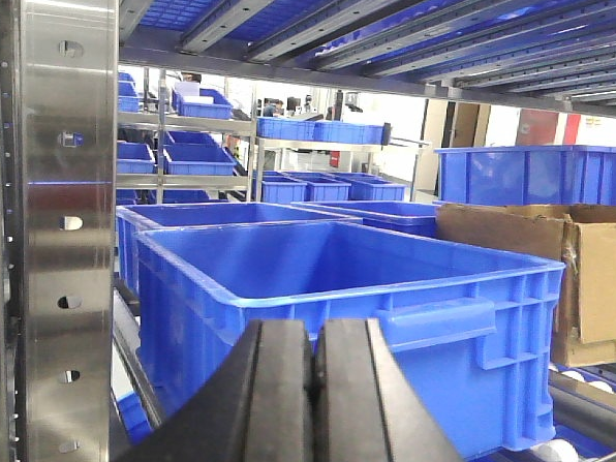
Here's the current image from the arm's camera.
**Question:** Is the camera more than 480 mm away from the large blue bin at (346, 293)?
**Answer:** no

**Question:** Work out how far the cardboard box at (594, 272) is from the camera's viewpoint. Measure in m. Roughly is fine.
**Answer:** 0.65 m

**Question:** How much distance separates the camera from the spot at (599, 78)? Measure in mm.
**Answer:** 1043 mm

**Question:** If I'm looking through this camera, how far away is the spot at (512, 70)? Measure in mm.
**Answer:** 1023 mm

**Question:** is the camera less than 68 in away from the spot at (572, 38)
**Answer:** yes

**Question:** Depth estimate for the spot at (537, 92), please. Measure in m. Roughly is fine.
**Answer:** 1.22 m

